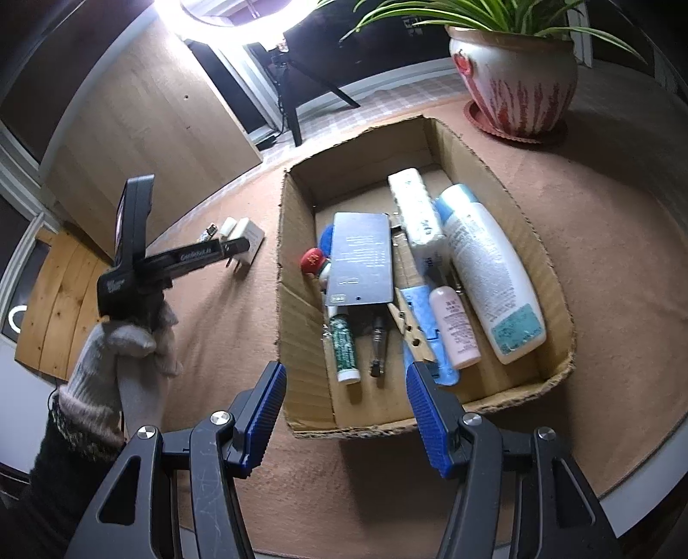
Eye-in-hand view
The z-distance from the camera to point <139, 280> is 16.7cm.
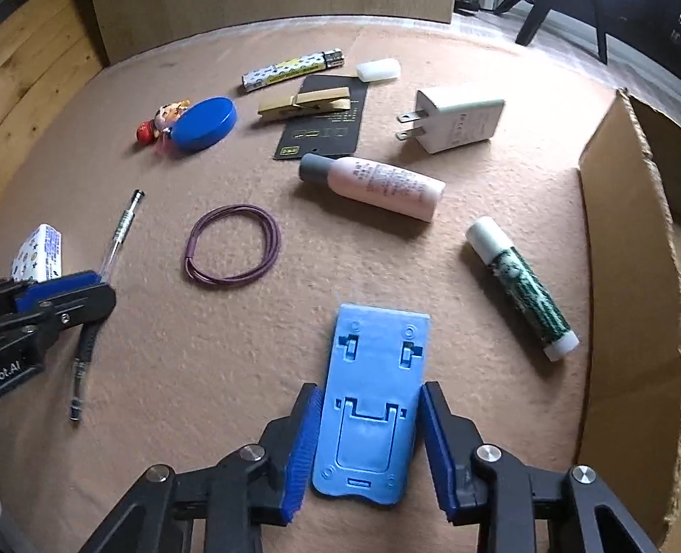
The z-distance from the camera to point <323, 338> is 13.5cm.
